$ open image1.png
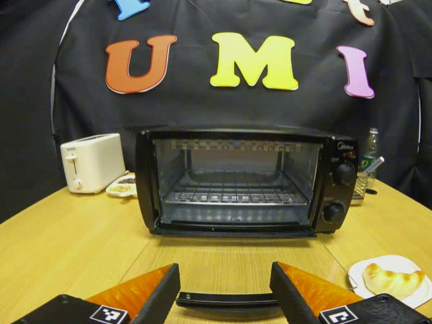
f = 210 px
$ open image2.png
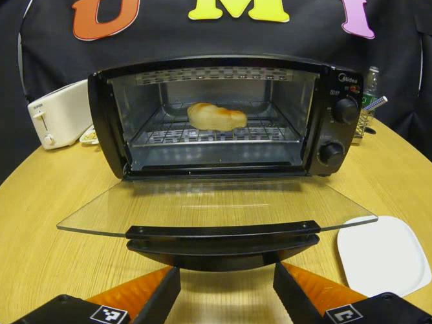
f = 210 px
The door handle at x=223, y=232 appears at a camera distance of 11 centimeters.
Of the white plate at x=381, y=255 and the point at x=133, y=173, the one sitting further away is the point at x=133, y=173.
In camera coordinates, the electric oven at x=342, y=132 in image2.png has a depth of 23 centimeters.
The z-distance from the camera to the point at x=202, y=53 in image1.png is 71 centimeters.
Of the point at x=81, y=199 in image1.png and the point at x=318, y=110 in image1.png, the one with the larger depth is the point at x=318, y=110 in image1.png.
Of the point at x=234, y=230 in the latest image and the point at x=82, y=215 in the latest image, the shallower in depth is the point at x=234, y=230 in the latest image.
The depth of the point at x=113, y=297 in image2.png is 8 centimeters.
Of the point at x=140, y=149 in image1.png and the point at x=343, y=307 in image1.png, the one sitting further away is the point at x=140, y=149 in image1.png.
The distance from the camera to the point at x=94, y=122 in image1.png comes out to 76 centimeters.
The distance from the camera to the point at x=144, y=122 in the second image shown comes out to 34 centimeters.
